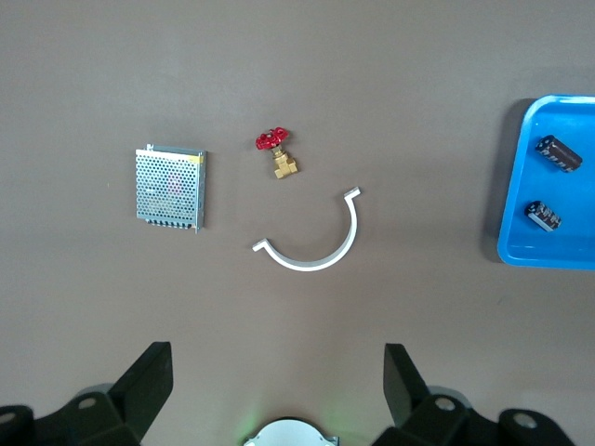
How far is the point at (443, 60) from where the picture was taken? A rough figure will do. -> 53 centimeters
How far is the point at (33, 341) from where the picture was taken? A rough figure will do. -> 69 centimeters
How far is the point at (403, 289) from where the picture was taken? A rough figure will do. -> 63 centimeters
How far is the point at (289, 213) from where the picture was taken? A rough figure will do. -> 60 centimeters
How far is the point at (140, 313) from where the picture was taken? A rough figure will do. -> 66 centimeters
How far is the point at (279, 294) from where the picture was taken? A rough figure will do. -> 64 centimeters
